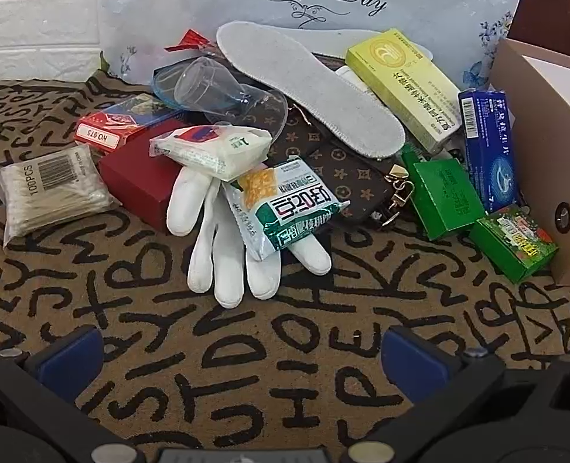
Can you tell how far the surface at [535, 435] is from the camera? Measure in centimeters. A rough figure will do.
6 centimeters
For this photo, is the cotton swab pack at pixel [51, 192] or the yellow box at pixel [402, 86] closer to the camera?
The cotton swab pack
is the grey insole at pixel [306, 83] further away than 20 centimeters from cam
Yes
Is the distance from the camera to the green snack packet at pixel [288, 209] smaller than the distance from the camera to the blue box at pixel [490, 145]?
Yes
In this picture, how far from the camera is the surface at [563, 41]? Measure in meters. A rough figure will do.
0.42 meters
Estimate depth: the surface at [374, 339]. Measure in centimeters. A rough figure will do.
26 centimeters
